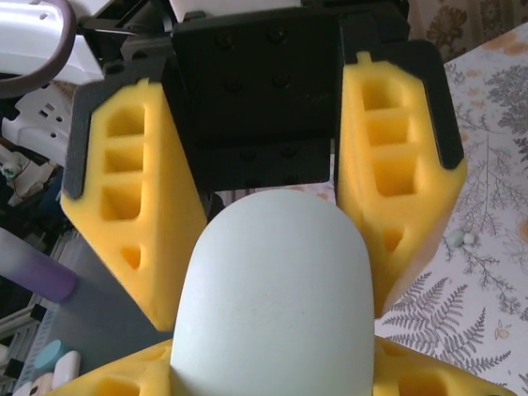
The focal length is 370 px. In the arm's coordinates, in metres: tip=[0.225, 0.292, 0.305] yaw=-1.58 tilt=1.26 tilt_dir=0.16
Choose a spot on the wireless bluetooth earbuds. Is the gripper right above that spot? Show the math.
Wireless bluetooth earbuds: at (458, 238)
Going straight down, the gripper lands at: (270, 357)
Error right in the picture ~ 0.091 m
Error up in the picture ~ 0.224 m
Picture right, in the arm's axes = (cos(yaw), sin(yaw)) = (cos(-1.58), sin(-1.58)) = (-0.009, -1.000)
Picture up, in the arm's axes = (-sin(yaw), cos(yaw)) = (1.000, -0.009)
Move = error right * picture right + error up * picture up = 0.091 * (-0.009, -1.000) + 0.224 * (1.000, -0.009) = (0.223, -0.093) m
Target = tip + move = (0.225, 0.292) + (0.223, -0.093) = (0.448, 0.199) m
Length of the move = sqrt(0.223**2 + (-0.093)**2) = 0.242 m
Lined up (within 0.02 m)? 0.242 >= 0.02, so no
